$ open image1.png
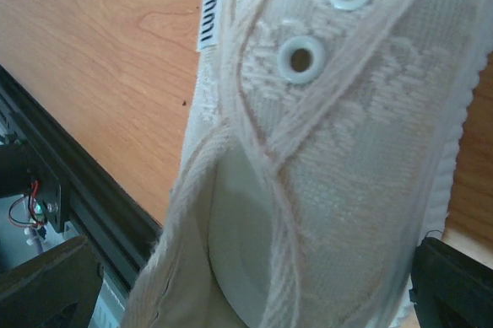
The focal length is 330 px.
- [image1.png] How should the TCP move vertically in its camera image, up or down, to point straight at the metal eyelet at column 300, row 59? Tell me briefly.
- Shift up, then it points at the metal eyelet at column 300, row 59.
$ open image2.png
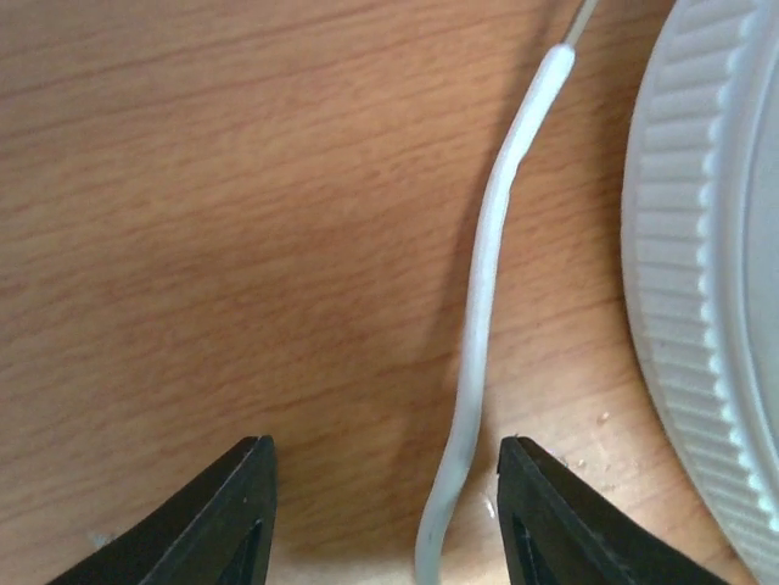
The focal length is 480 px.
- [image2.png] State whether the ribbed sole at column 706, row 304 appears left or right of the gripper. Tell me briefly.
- The answer is right.
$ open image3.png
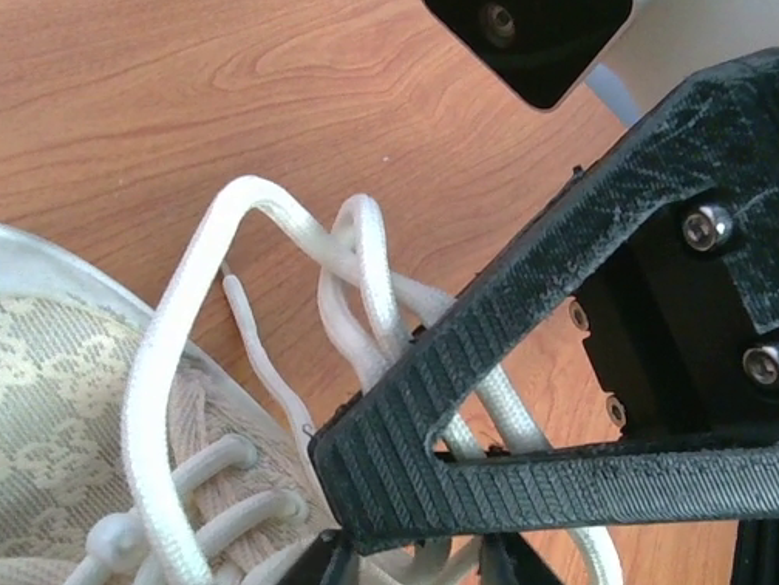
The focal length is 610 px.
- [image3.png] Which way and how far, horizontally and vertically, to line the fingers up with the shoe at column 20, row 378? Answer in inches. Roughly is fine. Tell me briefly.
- Shift 3 inches left and 1 inch up.
